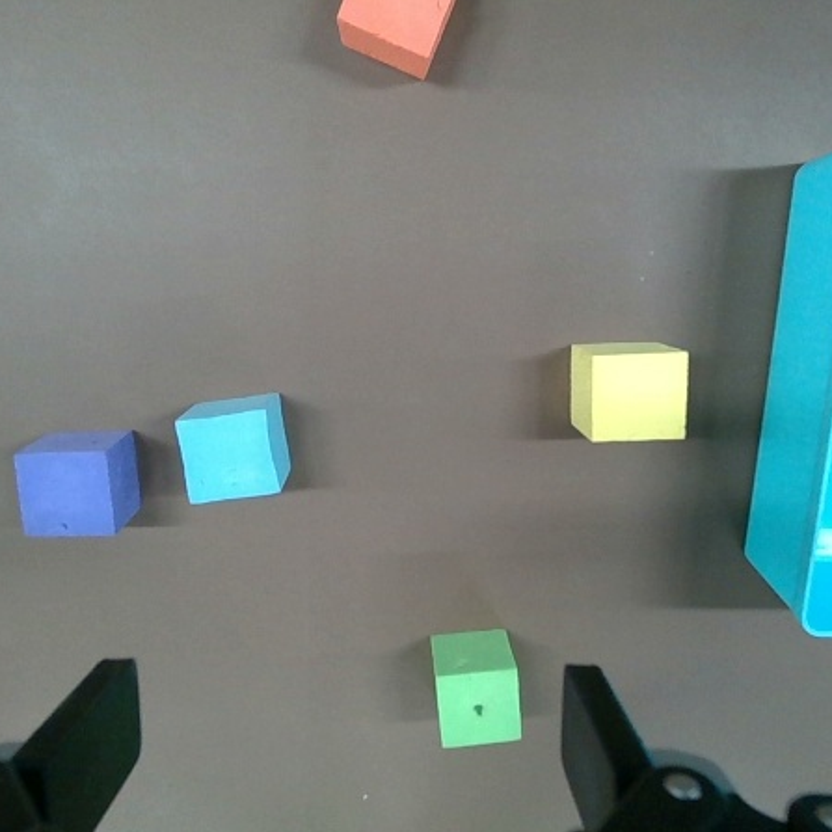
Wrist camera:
Suppose this picture is shown in a mirrored, selfie-style preview. Does the block at [75, 479] appear on the left or right side of the orange cube at [393, 13]?
Options: left | right
right

In image coordinates where y increases downward, which object has the smaller y value: the orange cube at [393, 13] or the block at [75, 479]?
Options: the block | the orange cube
the orange cube

Which side of the gripper, left or right, faces toward the block at [75, 479] in the camera image?
Options: left | right
left

Compared with the orange cube at [393, 13], does the block at [75, 479] have more room between it and the photo's top edge?
Options: yes | no
yes

